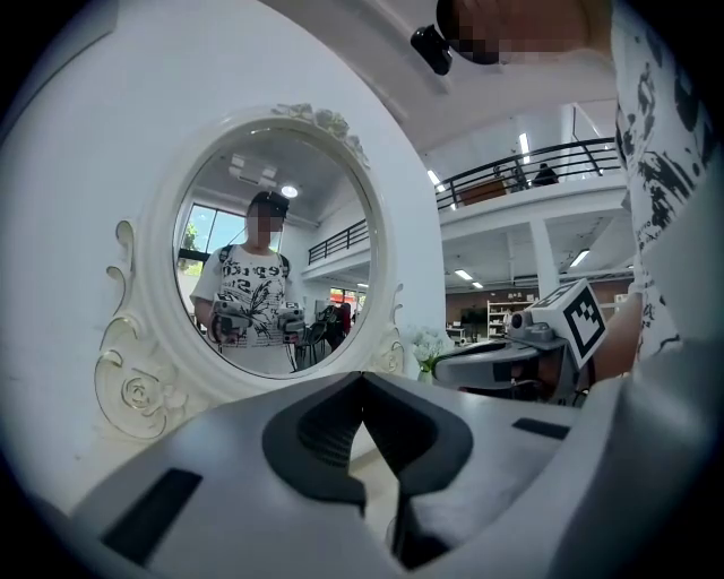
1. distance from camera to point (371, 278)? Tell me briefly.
The depth is 48.1cm.
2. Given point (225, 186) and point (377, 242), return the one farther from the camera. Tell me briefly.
The farther one is point (377, 242).
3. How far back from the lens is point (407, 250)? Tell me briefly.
Depth: 59.4cm.
